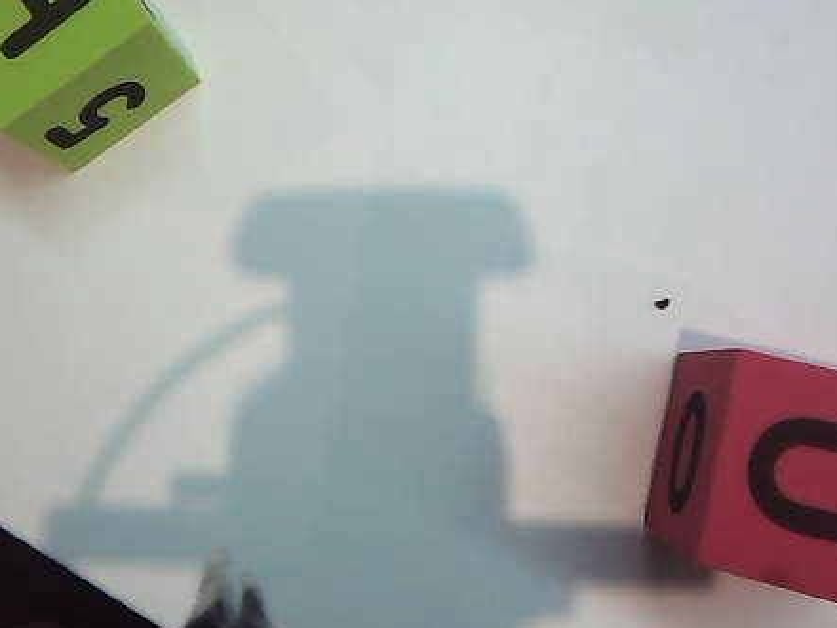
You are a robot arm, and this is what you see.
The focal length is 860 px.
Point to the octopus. I can't tell, because I don't see any octopus.
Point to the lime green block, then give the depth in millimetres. (46, 25), 233 millimetres
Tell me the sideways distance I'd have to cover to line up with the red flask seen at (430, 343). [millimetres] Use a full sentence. I'd need a view that shows the red flask, and this one doesn't.
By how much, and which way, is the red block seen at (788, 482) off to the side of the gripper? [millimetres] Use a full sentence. In the left-right direction, the red block seen at (788, 482) is displaced from the claw by 114 millimetres to the right.
